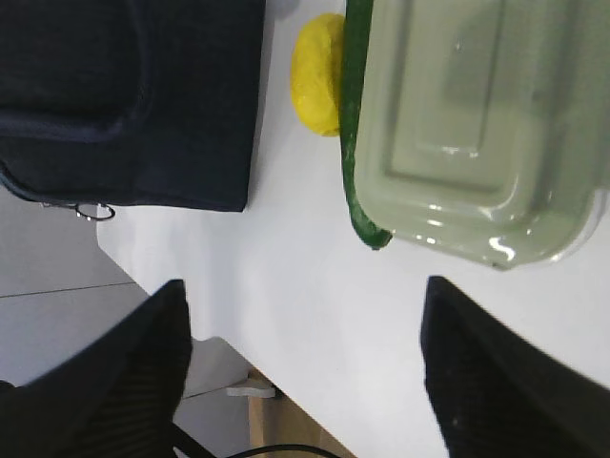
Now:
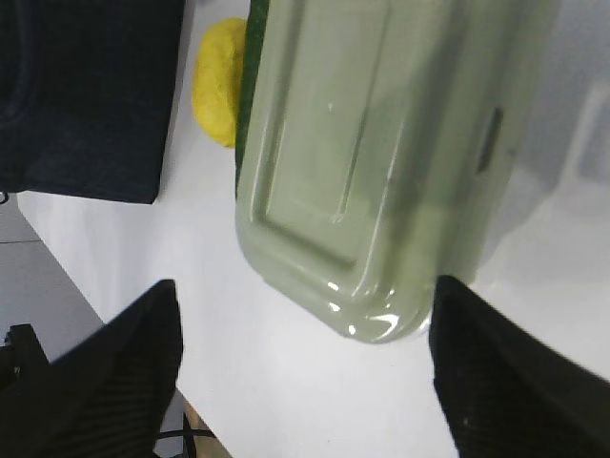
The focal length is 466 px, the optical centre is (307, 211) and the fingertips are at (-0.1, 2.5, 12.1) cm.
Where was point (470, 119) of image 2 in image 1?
out of view
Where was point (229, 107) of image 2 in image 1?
[329, 92]
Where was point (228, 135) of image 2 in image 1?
[327, 121]
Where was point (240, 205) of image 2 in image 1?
[360, 168]
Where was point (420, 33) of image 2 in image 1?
out of view
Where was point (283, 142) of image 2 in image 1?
[405, 97]
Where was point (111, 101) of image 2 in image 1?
[207, 112]
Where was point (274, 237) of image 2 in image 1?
[403, 186]
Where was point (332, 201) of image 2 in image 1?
[467, 136]
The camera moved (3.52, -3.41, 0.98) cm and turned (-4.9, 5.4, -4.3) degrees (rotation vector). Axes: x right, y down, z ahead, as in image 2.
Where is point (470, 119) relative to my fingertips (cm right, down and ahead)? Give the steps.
Match in image 1: out of view, so can't triangulate
Depth ≈ 12.8 cm
Right of the camera = (x - centre x) · depth / focal length = (470 - 307) · 12.8 / 466 = 4.5 cm
Down from the camera = (y - centre y) · depth / focal length = (119 - 211) · 12.8 / 466 = -2.5 cm
From the fingertips = (right, down, depth) - fingertips = (4.5, -2.5, 12.8) - (-0.1, 2.5, 12.1) = (4.6, -5.0, 0.7) cm
Between the fingers? no
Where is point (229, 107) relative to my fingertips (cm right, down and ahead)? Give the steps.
Match in image 1: (329, 92)
Lens distortion: small
Corrected for the turn = (329, 92) rotated by (4.9, -5.4, 4.3) degrees = (296, 49)
Parallax in x = 296 - 229 = 67 px
Pixels from centre = 296 - 307 = -11 px
Depth = (focal length · move right - pixels from centre · move ahead) / parallax = (466 · 3.52 - (-11) · 0.98) / 67 = (1640.32 - (-10.78)) / 67 = 1651.1 / 67 = 24.6 cm
Right of the camera = (x - centre x) · depth / focal length = (229 - 307) · 24.6 / 466 = -4.1 cm
Down from the camera = (y - centre y) · depth / focal length = (107 - 211) · 24.6 / 466 = -5.5 cm
From the fingertips = (right, down, depth) - fingertips = (-4.1, -5.5, 24.6) - (-0.1, 2.5, 12.1) = (-4.0, -8.0, 12.5) cm
Between the fingers? no
